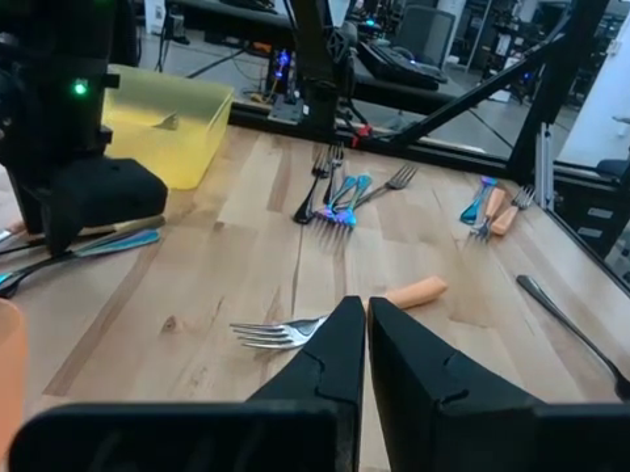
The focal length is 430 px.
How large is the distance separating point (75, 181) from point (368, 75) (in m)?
0.91

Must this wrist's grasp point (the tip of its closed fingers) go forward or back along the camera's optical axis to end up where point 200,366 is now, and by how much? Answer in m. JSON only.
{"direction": "forward", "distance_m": 0.164}

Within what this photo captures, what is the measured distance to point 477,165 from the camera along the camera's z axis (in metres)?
0.74

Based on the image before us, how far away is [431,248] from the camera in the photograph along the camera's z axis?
467mm

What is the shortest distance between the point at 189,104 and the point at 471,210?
456mm

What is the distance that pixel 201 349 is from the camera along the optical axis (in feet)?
0.94

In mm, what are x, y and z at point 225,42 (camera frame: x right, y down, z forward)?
(-236, -511, 1131)

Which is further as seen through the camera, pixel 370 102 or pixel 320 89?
pixel 370 102

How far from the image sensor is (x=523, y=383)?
30.9 cm

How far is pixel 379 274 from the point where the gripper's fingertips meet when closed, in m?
0.30

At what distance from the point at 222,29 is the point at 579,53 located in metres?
0.80

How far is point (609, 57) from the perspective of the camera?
3263 millimetres

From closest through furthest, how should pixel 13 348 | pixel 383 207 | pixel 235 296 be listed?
pixel 13 348
pixel 235 296
pixel 383 207

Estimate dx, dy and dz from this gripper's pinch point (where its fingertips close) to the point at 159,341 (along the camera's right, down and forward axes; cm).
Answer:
(-11.7, 5.0, 17.6)

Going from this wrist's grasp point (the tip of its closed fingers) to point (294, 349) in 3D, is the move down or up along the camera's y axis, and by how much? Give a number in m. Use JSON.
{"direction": "down", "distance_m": 0.060}

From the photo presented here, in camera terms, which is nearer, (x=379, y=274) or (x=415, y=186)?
(x=379, y=274)

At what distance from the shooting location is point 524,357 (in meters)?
0.34

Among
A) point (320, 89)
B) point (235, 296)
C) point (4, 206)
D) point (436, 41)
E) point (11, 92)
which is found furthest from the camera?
point (436, 41)

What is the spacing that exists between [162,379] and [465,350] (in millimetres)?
223

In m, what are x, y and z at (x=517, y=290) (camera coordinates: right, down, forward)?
(0.205, 0.055, 0.422)

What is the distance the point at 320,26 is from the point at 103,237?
1.318 ft

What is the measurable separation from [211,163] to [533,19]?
4981 millimetres

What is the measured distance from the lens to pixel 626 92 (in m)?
3.29

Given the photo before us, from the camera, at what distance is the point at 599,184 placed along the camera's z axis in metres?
0.77

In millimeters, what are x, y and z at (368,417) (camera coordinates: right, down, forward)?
(33, 113, 261)

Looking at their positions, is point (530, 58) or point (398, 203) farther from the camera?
point (530, 58)

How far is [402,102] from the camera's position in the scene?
105.4 centimetres
